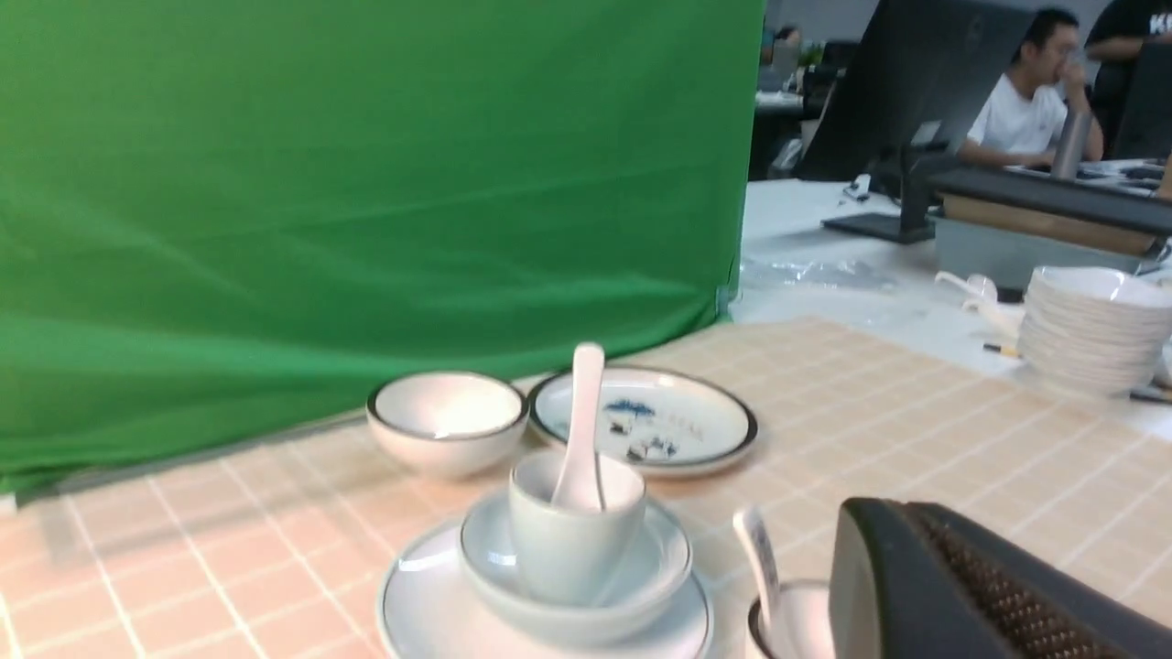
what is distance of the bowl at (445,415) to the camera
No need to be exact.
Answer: Looks like 62 cm.
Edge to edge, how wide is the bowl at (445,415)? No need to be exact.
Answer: My estimate is 10 cm.
